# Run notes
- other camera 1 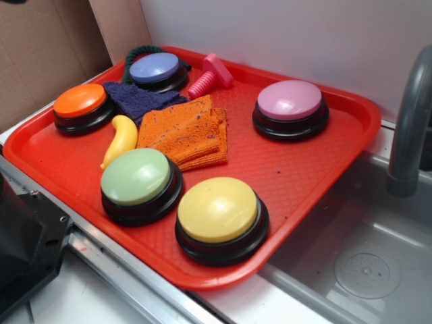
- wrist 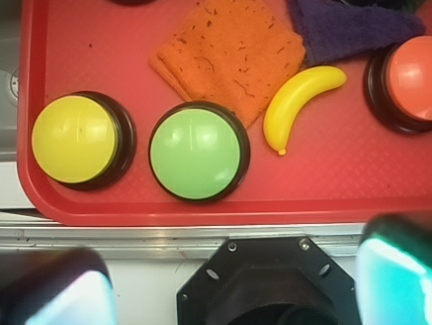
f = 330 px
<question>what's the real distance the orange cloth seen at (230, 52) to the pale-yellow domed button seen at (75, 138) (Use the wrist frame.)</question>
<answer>14.5 cm</answer>
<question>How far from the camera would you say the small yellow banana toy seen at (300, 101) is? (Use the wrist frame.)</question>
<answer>26.6 cm</answer>
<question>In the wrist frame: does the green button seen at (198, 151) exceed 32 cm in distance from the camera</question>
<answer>No</answer>
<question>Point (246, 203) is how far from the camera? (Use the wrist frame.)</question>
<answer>28.5 cm</answer>
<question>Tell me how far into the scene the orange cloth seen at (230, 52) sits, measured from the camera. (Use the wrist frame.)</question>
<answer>27.4 cm</answer>
